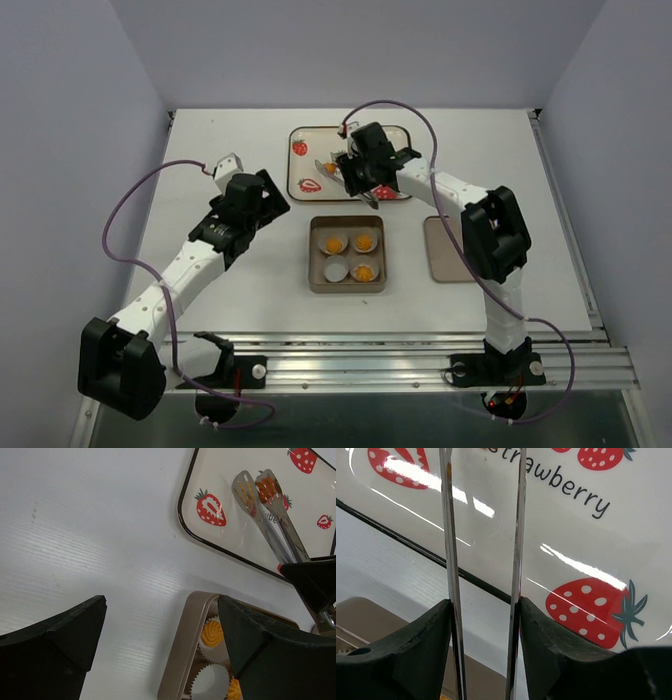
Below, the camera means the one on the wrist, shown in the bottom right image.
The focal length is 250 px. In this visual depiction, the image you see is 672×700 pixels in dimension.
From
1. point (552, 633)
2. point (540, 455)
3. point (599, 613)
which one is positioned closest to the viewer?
point (552, 633)

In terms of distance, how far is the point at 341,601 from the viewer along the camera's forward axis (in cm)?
22.4

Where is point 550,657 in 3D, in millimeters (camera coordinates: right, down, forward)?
(13, 23, 70)

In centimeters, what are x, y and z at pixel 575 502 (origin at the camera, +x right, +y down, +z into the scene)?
(5.7, -5.8, 20.2)

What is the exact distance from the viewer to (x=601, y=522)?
0.204m

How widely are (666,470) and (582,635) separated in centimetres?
14.5

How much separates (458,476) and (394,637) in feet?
0.498

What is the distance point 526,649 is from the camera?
0.393 ft

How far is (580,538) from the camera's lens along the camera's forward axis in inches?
8.14

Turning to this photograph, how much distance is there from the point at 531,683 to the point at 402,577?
0.157 m

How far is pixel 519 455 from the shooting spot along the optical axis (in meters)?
0.196

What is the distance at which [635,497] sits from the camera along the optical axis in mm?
200

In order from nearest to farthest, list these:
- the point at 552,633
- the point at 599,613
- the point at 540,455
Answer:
1. the point at 552,633
2. the point at 540,455
3. the point at 599,613

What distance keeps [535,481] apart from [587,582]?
3.68 inches

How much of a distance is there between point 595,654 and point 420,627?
0.063 meters

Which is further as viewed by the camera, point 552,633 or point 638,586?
point 638,586

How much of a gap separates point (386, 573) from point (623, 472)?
21.4 cm

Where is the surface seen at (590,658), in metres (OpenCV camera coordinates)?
(0.021, 0.021, 0.062)

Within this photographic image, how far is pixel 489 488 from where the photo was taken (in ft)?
0.660

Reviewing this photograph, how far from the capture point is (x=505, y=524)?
0.206 metres

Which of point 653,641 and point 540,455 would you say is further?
point 653,641

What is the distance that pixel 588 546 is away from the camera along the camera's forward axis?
0.682 feet
